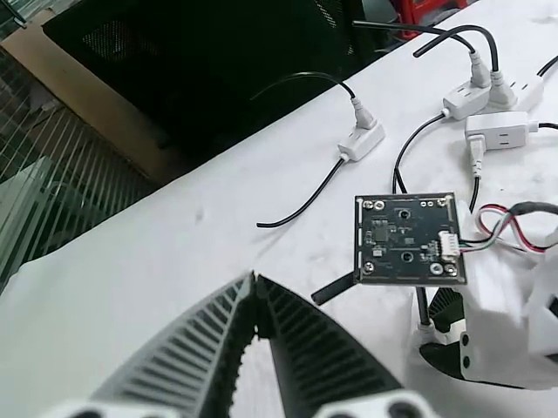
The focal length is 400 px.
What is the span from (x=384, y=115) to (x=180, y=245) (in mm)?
259

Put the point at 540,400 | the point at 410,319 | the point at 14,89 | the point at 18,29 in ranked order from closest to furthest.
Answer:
the point at 540,400
the point at 410,319
the point at 18,29
the point at 14,89

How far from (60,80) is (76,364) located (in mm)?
629

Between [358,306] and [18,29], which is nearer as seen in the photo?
[358,306]

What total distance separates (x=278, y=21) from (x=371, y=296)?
466 millimetres

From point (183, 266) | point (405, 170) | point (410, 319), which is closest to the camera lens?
point (410, 319)

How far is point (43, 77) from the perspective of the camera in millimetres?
789

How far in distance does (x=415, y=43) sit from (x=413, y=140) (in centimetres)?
16.0

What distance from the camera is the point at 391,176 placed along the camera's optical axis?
366mm

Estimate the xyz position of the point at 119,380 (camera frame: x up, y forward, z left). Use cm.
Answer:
(-3.8, 8.5, 3.2)

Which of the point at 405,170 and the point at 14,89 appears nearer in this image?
the point at 405,170

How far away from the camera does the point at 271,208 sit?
1.336ft

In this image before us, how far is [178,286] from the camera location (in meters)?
0.40

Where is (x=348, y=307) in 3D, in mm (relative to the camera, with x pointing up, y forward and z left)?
(-80, 308, -60)

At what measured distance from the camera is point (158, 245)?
453 mm

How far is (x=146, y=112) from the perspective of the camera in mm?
693

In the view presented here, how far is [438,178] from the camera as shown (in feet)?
1.13

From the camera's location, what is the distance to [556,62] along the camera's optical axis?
36.4 cm

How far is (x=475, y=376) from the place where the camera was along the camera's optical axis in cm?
19.0

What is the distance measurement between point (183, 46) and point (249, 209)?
1.071ft

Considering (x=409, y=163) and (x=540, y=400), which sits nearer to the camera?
(x=540, y=400)

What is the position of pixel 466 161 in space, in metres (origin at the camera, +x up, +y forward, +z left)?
(0.037, 0.342, -0.168)

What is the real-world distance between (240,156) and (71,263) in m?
0.25
